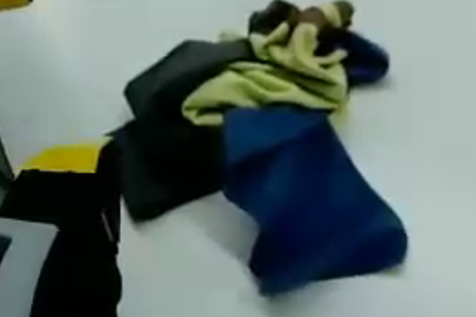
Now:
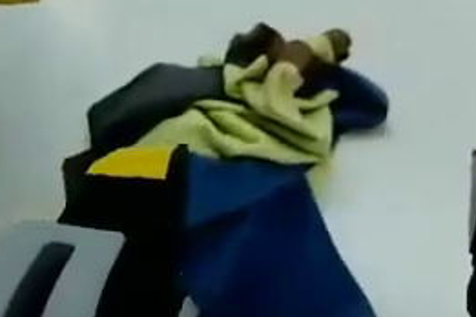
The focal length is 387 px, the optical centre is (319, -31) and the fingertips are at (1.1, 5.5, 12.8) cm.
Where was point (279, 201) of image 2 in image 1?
[307, 140]
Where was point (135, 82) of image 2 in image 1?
[169, 57]
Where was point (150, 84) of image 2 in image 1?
[184, 57]
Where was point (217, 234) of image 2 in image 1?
[258, 168]
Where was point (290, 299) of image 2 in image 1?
[330, 216]
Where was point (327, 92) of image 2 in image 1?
[338, 51]
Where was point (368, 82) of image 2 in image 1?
[370, 43]
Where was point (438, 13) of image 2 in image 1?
out of view
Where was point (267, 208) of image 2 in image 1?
[297, 145]
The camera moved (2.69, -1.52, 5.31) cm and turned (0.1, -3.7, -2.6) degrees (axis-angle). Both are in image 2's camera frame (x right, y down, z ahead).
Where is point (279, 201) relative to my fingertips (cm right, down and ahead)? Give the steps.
Match in image 1: (307, 140)
Lens distortion: too large to triangulate
Depth ≈ 18.1 cm
Right of the camera ≈ -2.1 cm
Down from the camera ≈ 12.5 cm
Offset = (right, down, depth) - fingertips = (-2.1, 12.5, 18.1) - (1.1, 5.5, 12.8) = (-3.2, 7.0, 5.3) cm
Would closing now pinch that exact spot? no
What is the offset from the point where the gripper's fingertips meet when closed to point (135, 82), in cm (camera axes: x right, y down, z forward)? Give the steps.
Match in image 1: (169, 57)
Lens distortion: too large to triangulate
Depth ≈ 26.1 cm
Right of the camera ≈ -13.9 cm
Down from the camera ≈ 8.6 cm
Offset = (right, down, depth) - fingertips = (-13.9, 8.6, 26.1) - (1.1, 5.5, 12.8) = (-15.0, 3.1, 13.3) cm
Would closing now pinch that exact spot? no
